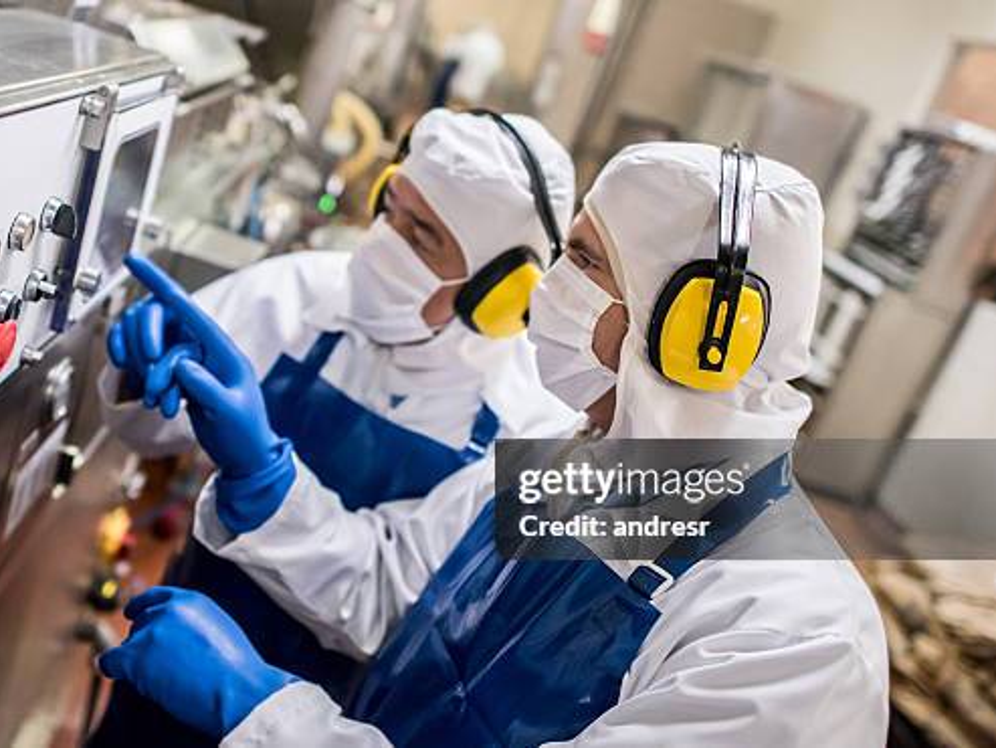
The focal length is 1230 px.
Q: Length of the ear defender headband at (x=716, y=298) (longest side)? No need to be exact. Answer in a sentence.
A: In real life, the ear defender headband at (x=716, y=298) is about 18 cm long.
